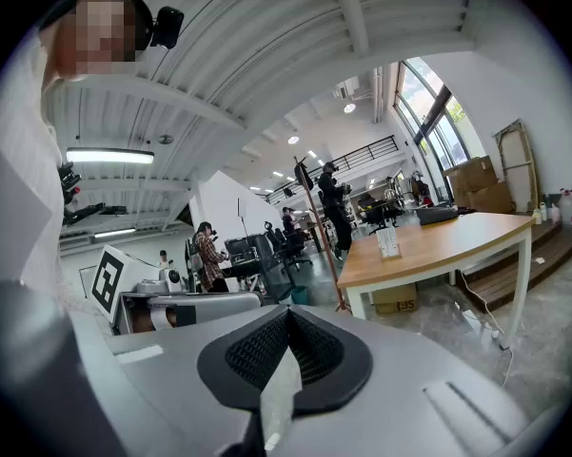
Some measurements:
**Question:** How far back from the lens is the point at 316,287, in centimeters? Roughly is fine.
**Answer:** Looks like 187 cm.

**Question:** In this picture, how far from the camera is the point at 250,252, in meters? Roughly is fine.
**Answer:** It's about 2.23 m away.

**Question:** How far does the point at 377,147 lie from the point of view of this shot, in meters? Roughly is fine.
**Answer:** 5.47 m.

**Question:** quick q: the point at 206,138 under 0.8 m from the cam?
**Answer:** No

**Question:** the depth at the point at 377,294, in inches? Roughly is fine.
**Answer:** 44 in or so.

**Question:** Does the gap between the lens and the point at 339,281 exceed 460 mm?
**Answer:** Yes

